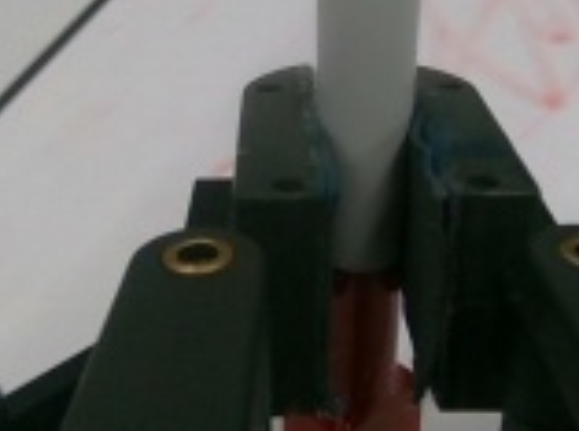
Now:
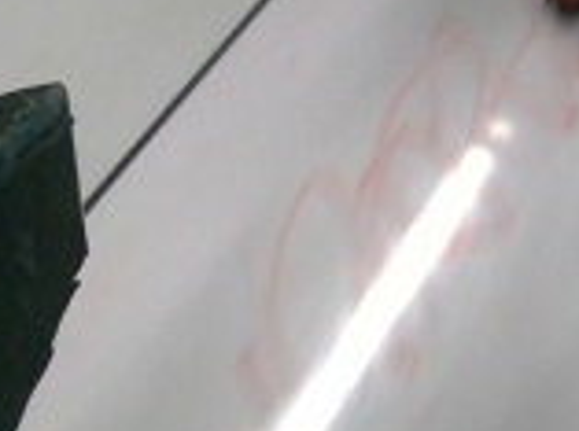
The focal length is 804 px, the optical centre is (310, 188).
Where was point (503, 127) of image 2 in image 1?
hidden
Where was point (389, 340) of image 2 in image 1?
hidden
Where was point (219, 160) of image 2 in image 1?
[100, 135]
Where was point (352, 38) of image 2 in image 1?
out of view
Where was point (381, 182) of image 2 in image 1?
hidden
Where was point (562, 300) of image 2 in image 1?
hidden
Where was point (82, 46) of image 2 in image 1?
out of view
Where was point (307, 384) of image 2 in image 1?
out of view
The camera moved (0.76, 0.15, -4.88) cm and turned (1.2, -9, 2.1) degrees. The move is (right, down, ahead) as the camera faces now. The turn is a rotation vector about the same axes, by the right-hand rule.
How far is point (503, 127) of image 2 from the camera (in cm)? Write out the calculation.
Match in image 1: hidden, so can't triangulate
Depth ~ 20.6 cm
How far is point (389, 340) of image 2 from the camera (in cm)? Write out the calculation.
Match in image 1: hidden, so can't triangulate
Depth ~ 17.4 cm
